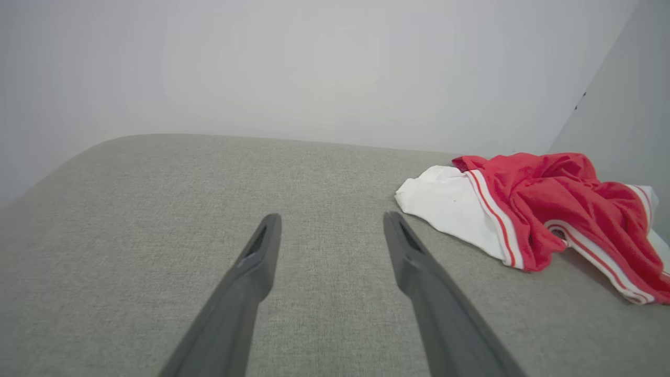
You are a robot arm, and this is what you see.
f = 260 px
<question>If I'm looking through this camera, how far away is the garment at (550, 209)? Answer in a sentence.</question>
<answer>In camera coordinates, the garment at (550, 209) has a depth of 0.271m.</answer>
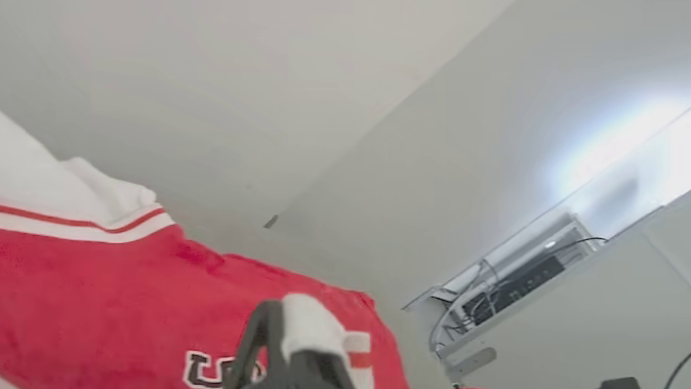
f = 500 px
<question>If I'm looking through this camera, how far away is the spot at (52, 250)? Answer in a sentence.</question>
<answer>In camera coordinates, the spot at (52, 250) has a depth of 0.231m.</answer>
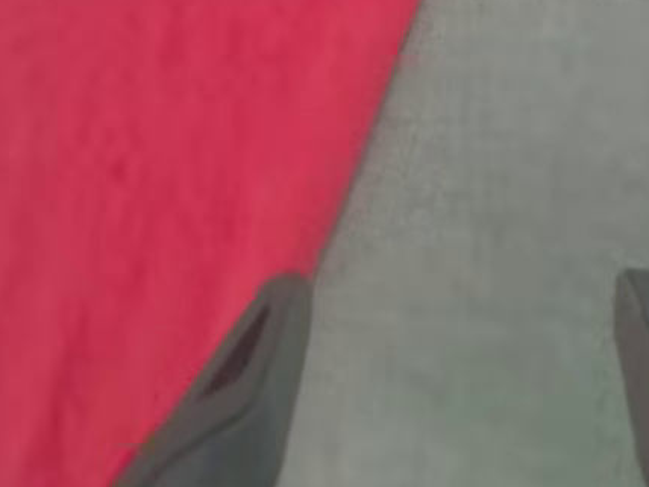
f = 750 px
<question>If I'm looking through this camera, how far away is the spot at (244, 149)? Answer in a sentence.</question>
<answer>In camera coordinates, the spot at (244, 149) has a depth of 0.234m.</answer>
